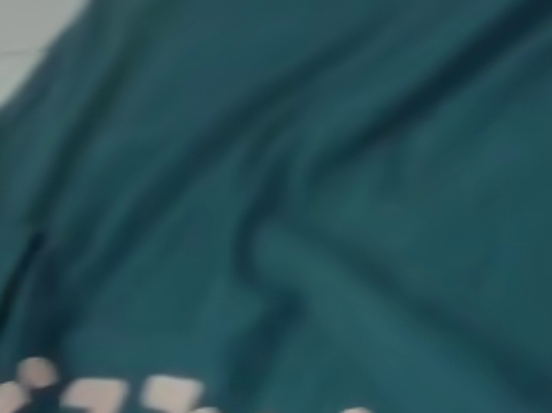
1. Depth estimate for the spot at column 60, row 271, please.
50.5 centimeters
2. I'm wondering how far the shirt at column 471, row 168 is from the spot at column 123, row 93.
22.5 centimeters
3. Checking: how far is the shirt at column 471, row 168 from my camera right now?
41.8 centimeters
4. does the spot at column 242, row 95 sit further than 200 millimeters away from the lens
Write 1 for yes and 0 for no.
1
